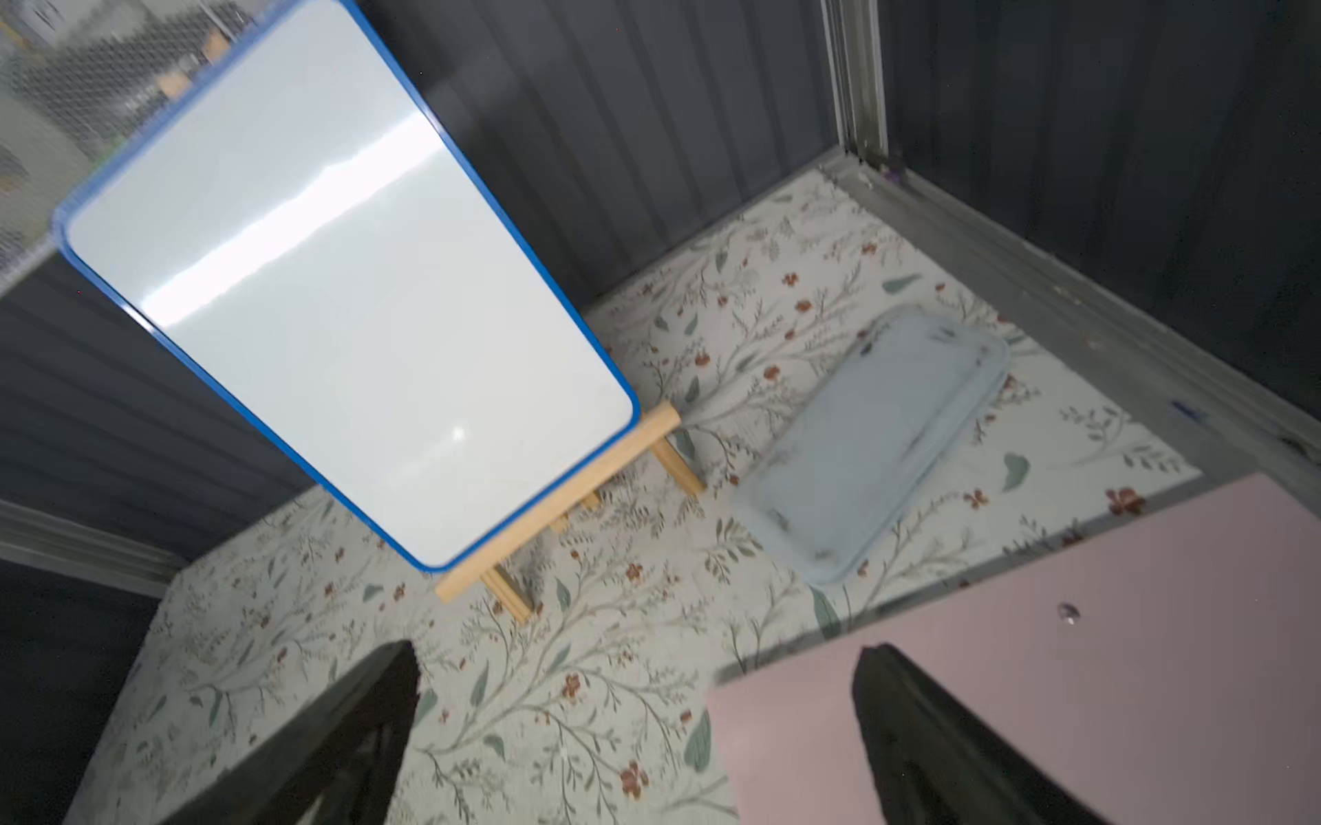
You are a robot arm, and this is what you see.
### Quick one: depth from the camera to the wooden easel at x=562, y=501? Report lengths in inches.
It's roughly 13.2 in from the lens.

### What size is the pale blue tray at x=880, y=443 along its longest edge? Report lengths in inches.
Roughly 8.1 in at its longest.

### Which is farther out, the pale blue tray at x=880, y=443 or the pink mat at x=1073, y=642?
That's the pale blue tray.

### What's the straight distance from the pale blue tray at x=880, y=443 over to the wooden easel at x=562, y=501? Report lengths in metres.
Roughly 0.222 m in a straight line.

